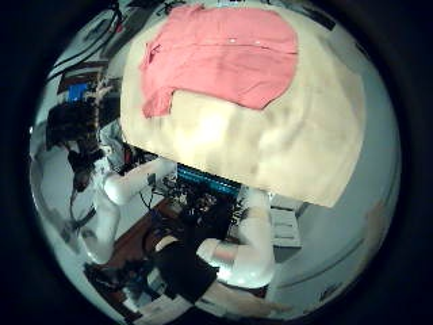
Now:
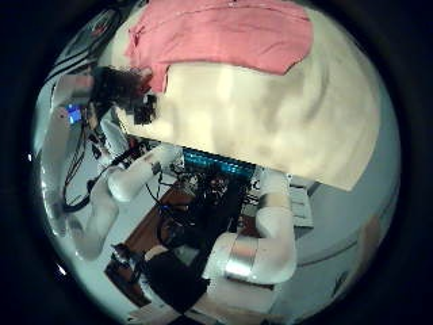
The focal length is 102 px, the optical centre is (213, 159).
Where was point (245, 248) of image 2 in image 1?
[225, 252]
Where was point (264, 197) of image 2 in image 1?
[246, 210]
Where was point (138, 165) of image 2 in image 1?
[135, 173]
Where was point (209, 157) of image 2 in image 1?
[199, 175]
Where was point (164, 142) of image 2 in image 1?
[160, 157]
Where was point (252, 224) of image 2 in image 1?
hidden
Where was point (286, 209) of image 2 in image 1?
[265, 221]
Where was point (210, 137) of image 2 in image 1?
[201, 157]
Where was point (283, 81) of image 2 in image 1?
[261, 115]
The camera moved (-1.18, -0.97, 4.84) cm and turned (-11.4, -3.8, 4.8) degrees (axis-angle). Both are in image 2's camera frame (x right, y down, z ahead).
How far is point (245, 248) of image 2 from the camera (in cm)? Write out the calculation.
Same point in image 1: (225, 252)
Lens distortion: too large to triangulate
Depth by eye ≈ 14.3 cm
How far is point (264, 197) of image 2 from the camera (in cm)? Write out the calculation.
Same point in image 1: (246, 210)
Lens distortion: too large to triangulate
Depth by eye ≈ 24.0 cm
